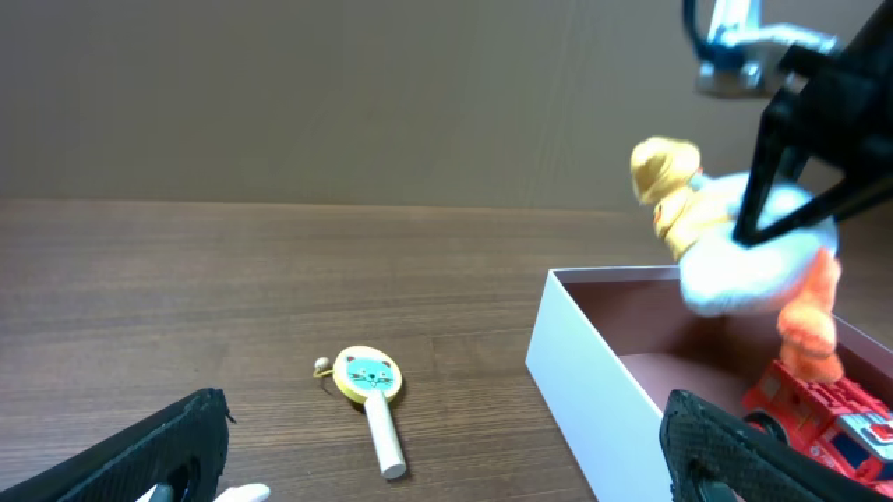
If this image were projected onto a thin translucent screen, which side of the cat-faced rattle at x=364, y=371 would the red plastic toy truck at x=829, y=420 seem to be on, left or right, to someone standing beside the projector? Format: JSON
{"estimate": "right"}

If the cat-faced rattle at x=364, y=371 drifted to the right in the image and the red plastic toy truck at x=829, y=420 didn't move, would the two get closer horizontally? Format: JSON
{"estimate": "yes"}

